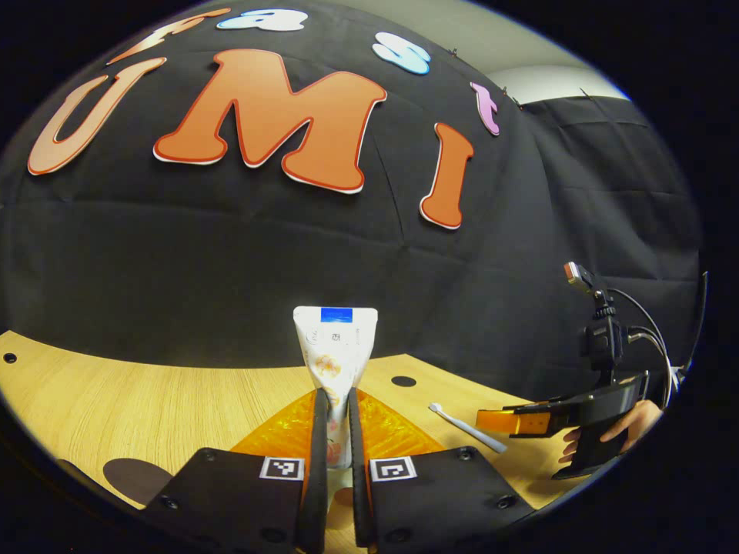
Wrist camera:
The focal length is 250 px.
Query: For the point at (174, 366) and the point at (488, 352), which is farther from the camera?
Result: point at (488, 352)
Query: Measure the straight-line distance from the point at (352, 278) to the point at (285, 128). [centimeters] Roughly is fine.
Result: 34
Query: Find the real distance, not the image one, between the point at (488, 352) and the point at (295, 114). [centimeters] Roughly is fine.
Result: 78
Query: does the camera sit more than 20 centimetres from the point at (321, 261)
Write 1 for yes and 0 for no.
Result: 1
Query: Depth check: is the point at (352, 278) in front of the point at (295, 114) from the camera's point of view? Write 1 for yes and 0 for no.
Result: 0
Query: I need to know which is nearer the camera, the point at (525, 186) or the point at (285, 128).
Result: point at (285, 128)
